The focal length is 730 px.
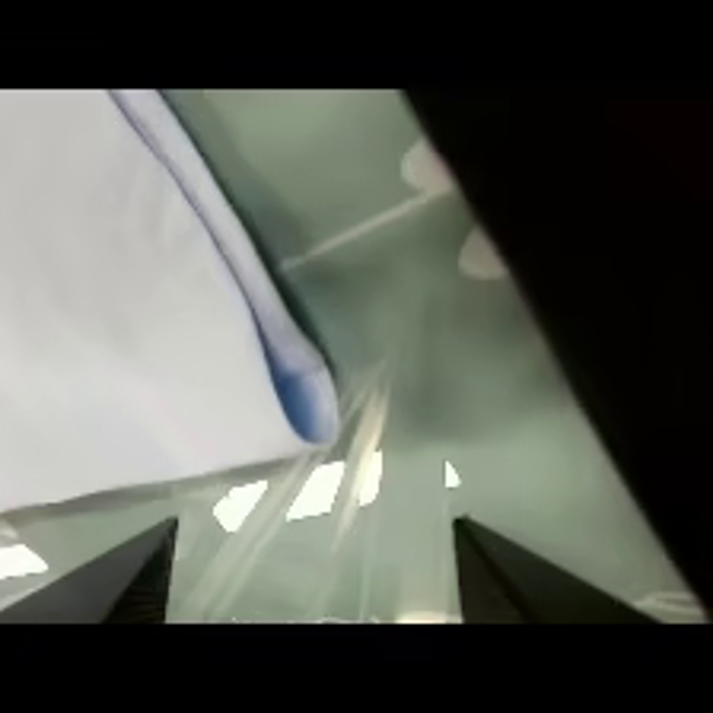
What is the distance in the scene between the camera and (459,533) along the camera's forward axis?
189mm

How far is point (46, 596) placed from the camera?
0.141 metres

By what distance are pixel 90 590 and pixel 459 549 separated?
0.093 meters

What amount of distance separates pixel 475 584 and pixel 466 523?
18 millimetres

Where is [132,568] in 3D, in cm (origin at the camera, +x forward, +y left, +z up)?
(15.8, 3.8, -3.7)

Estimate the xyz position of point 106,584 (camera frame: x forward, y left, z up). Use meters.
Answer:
(0.148, 0.041, -0.038)

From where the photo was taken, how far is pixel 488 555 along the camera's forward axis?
169 millimetres

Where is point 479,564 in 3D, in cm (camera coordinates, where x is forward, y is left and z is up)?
(17.5, -4.1, -4.0)

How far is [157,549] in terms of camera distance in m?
0.173

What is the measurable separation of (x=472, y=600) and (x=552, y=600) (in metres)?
0.040

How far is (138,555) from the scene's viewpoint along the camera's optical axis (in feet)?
0.542

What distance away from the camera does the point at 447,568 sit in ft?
0.776

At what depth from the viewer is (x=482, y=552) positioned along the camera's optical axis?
0.173 m

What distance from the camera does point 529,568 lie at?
159 mm

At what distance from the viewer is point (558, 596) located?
143mm
